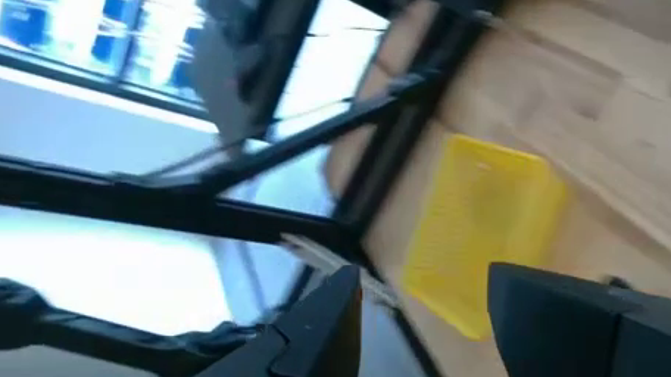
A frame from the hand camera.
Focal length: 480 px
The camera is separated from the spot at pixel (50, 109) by 114.5 inches.
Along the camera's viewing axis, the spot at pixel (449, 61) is 20.5 inches out.
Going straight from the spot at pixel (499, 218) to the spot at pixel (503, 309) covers 14.1 inches.
